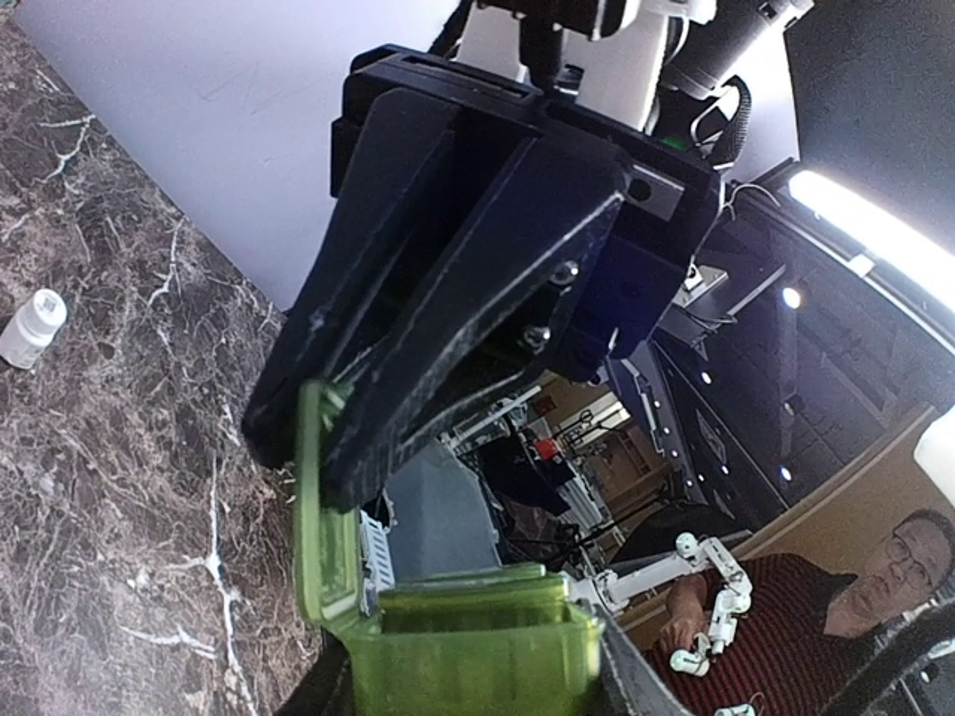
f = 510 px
Q: Looking at the picture, would you say the white bottle at (35, 324) is left or right of the green container at (485, 642)?
a) left
b) right
A: a) left
Q: Is it true that advancing the gripper 0.075 m would make its fingertips undershoot the white bottle at (35, 324)?
a) No
b) Yes
A: b) Yes
Q: Would carrying the white bottle at (35, 324) to the green container at (485, 642) move it farther from the camera or closer to the camera?
a) farther
b) closer
A: b) closer
Q: With respect to the image's vertical axis, is the green container at (485, 642) displaced down or up from the white bottle at (35, 324)?
a) down
b) up
A: a) down
